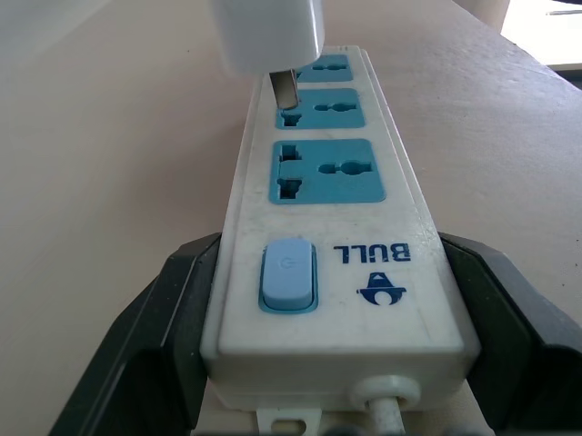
What's the camera depth reading for the surface at <512, 96>?
=> Around 209 mm
What depth does the camera see the surface at <289, 353> at?
=> Around 69 mm
i need the depth for the surface at <330, 327>
=> Around 72 mm
Checking: how far is the surface at <166, 282> from my camera right now?
=> Around 72 mm
i need the depth for the surface at <320, 360>
=> Around 70 mm
Along the viewing direction, how far away is the surface at <158, 303>?
=> Around 67 mm
The surface at <268, 323> from the surface at <158, 303>, distance?
=> Around 22 mm
